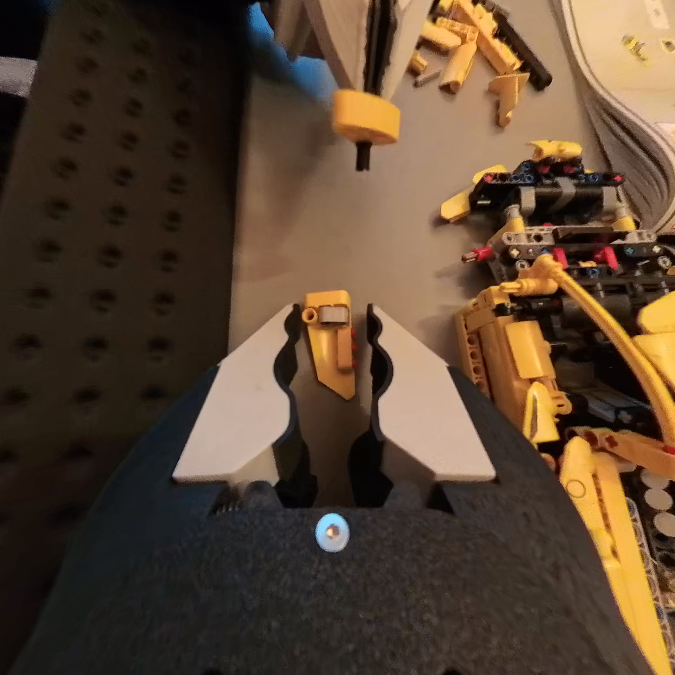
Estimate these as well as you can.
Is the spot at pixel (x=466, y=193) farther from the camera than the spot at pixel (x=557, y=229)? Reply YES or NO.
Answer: YES
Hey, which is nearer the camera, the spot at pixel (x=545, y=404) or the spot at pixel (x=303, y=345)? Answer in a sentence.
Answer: Checking the spot at pixel (x=545, y=404) against the spot at pixel (x=303, y=345), the one with less depth is the spot at pixel (x=545, y=404).
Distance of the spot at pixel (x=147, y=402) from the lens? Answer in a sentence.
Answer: The distance from the camera to the spot at pixel (x=147, y=402) is 119 millimeters.
